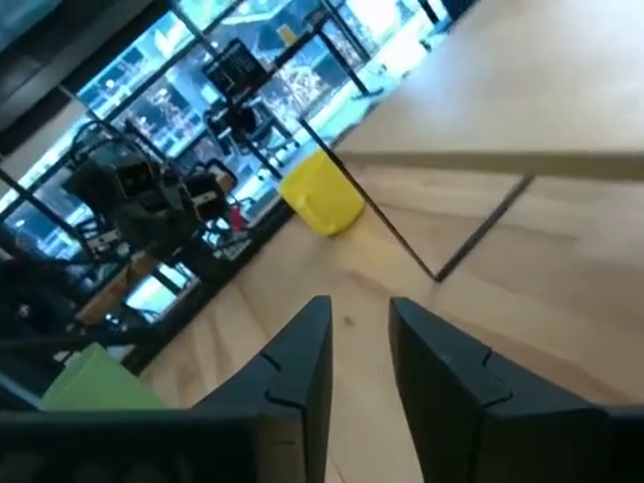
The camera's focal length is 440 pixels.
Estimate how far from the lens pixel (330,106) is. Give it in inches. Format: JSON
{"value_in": 163.1}

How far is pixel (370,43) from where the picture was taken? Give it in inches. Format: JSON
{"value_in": 160.3}

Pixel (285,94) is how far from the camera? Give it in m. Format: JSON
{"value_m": 4.003}

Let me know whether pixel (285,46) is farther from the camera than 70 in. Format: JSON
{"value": true}

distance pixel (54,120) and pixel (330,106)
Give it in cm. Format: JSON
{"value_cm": 233.4}

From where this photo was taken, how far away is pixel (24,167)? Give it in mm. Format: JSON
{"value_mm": 3510}

